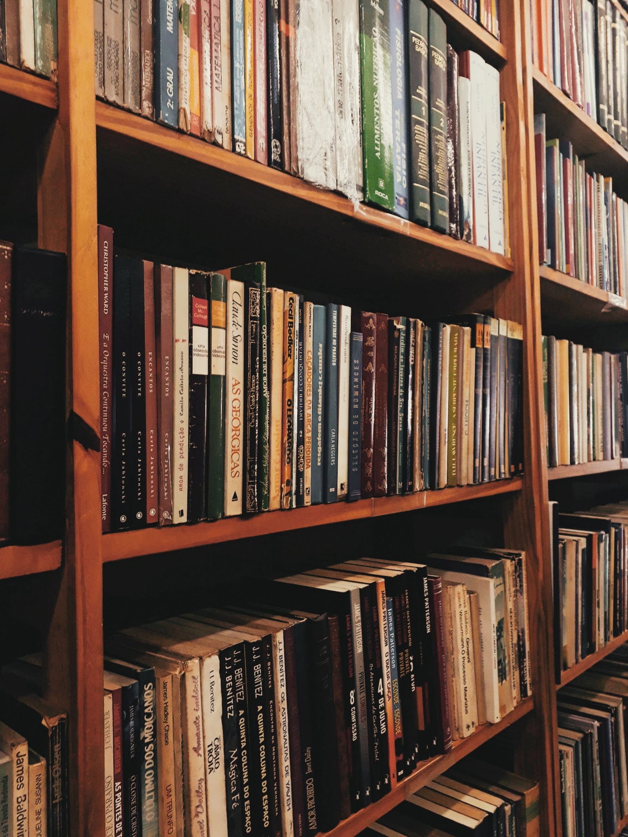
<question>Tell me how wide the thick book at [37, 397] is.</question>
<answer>3.8cm</answer>
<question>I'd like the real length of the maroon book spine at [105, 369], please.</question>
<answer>23.9cm</answer>
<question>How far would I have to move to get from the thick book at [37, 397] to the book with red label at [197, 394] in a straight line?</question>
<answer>14.7cm</answer>
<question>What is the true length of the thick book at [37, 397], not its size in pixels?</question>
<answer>21.2cm</answer>
